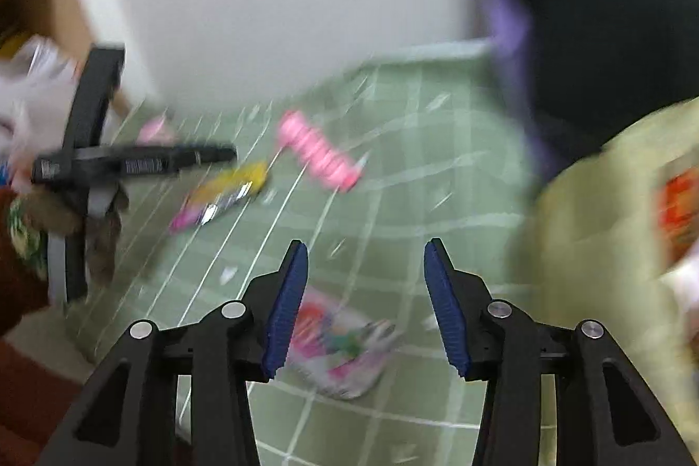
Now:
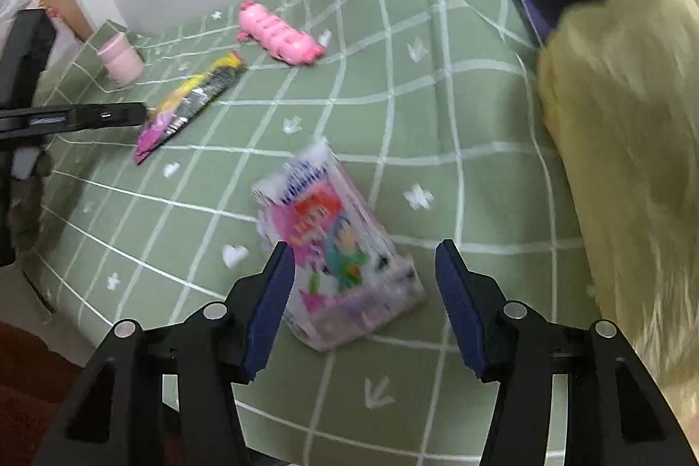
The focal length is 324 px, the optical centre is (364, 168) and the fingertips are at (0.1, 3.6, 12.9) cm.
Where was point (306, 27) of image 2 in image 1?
[345, 148]
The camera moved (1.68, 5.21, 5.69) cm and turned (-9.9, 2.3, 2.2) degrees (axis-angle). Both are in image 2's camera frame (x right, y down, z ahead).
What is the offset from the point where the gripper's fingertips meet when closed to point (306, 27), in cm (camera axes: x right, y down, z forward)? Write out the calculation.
Same point in image 1: (345, 148)
Lens distortion: too large to triangulate
Estimated depth ≈ 28.7 cm
Right of the camera ≈ -5.6 cm
Down from the camera ≈ -13.5 cm
Offset = (right, down, depth) − fingertips = (-5.6, -13.5, 28.7) − (0.1, 3.6, 12.9) = (-5.7, -17.1, 15.8) cm
Between the fingers? no
